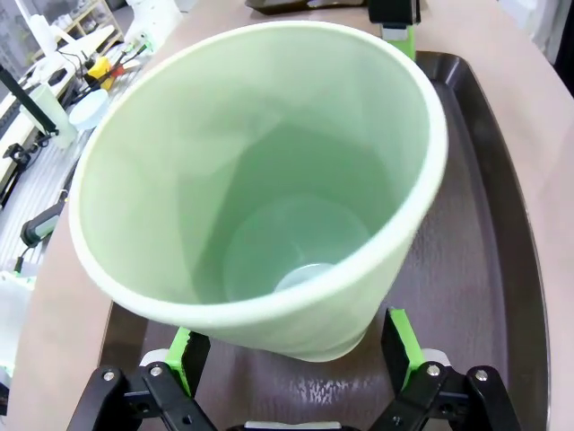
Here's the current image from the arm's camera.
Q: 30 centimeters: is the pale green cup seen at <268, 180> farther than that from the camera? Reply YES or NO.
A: NO
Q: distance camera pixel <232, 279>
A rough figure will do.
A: 15 centimeters
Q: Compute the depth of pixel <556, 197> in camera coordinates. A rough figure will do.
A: 21 centimeters
